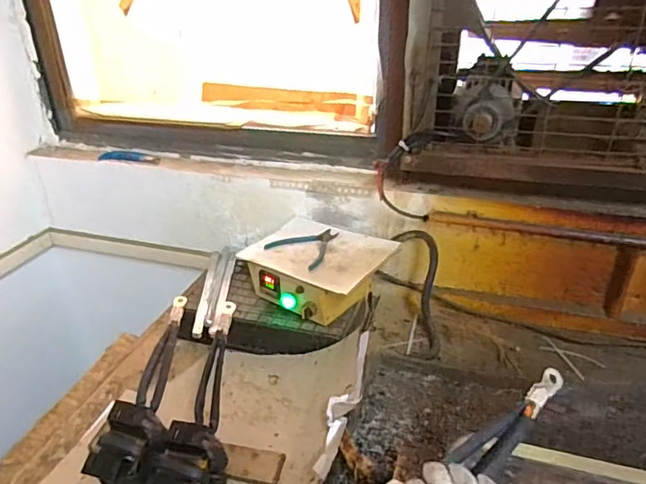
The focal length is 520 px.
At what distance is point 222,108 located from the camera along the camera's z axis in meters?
1.16

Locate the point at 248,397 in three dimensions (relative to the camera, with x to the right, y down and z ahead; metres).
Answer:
(-0.127, 0.264, 0.862)

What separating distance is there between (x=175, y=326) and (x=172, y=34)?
0.63 m

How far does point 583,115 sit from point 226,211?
715mm

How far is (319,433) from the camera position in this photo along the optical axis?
764 mm

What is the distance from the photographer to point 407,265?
108.5 cm

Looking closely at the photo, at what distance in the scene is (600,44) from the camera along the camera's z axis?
34.65 inches

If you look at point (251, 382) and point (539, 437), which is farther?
point (251, 382)

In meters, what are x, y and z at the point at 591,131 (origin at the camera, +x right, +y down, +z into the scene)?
(0.453, -0.185, 0.903)

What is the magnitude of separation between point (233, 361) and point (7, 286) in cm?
67.0

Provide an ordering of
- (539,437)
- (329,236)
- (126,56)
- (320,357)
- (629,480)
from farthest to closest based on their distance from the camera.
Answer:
(126,56)
(329,236)
(320,357)
(539,437)
(629,480)

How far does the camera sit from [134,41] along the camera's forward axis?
113.0cm

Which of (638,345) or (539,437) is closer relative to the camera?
(539,437)

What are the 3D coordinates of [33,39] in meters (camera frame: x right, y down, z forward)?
(-0.639, -0.444, 1.160)

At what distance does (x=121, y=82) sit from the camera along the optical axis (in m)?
1.19

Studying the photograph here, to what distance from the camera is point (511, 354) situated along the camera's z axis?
94.4 centimetres

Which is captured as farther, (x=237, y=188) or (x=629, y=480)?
(x=237, y=188)

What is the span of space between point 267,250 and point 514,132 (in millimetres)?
526

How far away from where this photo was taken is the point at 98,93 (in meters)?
1.21

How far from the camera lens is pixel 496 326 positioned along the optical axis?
100.7 centimetres

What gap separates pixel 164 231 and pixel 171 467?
0.72 metres

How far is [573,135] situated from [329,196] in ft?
1.50

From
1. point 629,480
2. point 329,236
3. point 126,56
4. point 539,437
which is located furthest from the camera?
point 126,56
